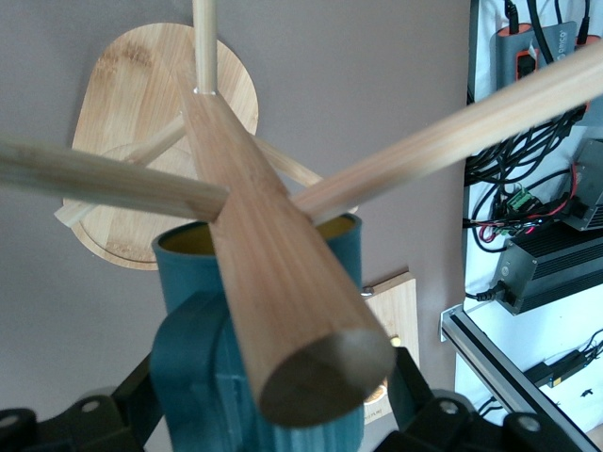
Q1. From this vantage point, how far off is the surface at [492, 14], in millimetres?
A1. 358 mm.

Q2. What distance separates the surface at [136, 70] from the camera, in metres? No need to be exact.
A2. 0.26 m.

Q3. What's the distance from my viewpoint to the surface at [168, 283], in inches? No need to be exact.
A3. 4 in.

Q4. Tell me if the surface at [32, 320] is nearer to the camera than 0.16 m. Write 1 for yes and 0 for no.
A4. 0

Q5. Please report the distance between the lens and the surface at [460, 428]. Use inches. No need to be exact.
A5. 4 in.

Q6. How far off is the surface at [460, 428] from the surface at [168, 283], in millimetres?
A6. 91 mm.

